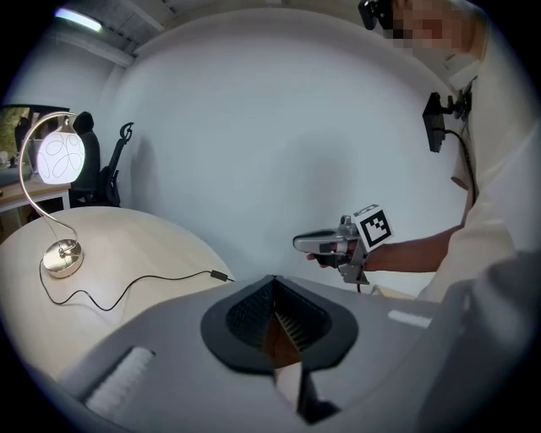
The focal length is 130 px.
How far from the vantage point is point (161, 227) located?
0.488 meters

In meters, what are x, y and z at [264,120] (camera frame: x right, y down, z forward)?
(-0.053, -0.574, 0.676)

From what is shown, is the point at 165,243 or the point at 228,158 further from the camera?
the point at 228,158

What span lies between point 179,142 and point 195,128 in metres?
0.181

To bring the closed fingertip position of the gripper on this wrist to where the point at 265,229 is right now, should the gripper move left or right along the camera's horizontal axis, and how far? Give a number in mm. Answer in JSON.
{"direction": "left", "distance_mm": 59}

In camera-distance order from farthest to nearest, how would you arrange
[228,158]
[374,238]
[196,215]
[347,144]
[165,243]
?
[196,215] → [228,158] → [347,144] → [165,243] → [374,238]

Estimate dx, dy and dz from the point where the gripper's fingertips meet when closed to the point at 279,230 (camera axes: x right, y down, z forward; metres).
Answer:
(0.034, 0.049, 0.703)

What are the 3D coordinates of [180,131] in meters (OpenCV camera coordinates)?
(-0.720, -0.648, 0.764)

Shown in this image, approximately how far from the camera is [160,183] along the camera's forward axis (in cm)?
89.0

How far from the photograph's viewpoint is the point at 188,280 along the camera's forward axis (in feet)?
1.124

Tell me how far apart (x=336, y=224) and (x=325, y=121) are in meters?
0.631

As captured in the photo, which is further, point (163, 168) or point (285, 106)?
point (163, 168)

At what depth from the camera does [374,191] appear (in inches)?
26.15

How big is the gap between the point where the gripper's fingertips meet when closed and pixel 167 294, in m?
0.383

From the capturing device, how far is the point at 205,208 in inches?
34.05

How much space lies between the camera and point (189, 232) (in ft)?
1.832

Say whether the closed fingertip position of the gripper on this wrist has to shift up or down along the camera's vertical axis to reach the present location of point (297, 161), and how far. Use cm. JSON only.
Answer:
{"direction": "up", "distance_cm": 36.0}

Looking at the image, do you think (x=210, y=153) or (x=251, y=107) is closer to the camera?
(x=251, y=107)

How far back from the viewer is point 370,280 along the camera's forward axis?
2.597 feet

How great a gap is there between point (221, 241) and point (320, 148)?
910mm

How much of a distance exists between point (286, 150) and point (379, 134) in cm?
60.9

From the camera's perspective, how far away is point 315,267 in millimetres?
833

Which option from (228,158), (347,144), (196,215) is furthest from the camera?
(196,215)

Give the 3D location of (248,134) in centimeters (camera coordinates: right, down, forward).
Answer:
(-14.8, -49.9, 70.8)

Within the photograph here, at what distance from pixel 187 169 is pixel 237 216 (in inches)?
20.82

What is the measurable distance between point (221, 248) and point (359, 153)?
113.2cm

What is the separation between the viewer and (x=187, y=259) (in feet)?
1.368
